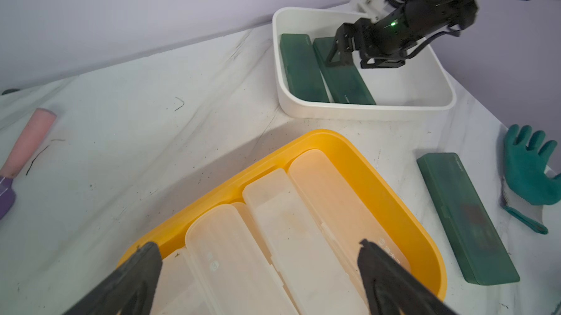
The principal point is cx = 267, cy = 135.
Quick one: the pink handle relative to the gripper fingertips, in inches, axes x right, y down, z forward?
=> (-13.7, -2.0, 8.8)
